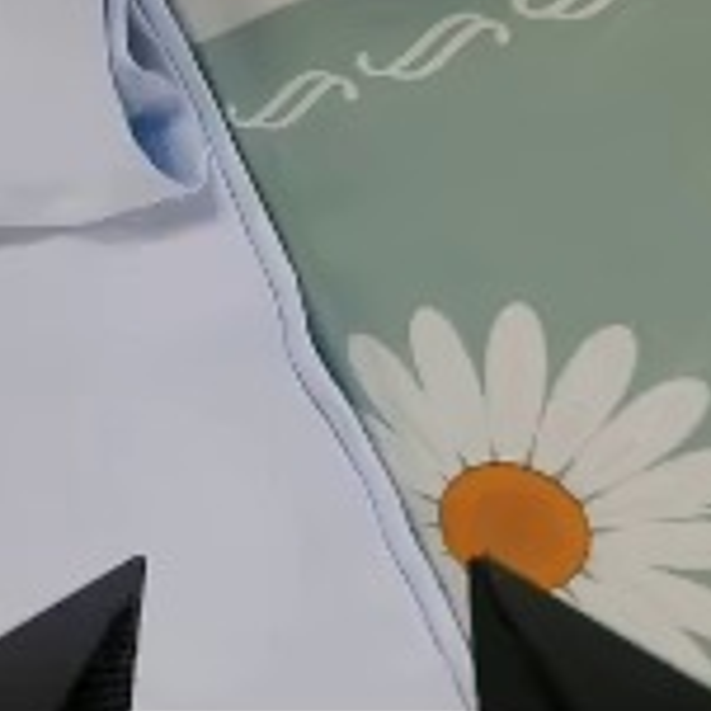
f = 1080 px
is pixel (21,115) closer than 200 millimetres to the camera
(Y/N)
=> N
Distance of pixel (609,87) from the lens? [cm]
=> 22.6 centimetres
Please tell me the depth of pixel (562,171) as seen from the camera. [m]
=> 0.237 metres
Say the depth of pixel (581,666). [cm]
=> 14.8 centimetres
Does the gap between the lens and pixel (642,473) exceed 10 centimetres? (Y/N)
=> Y
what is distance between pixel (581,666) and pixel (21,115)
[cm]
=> 20.7 centimetres
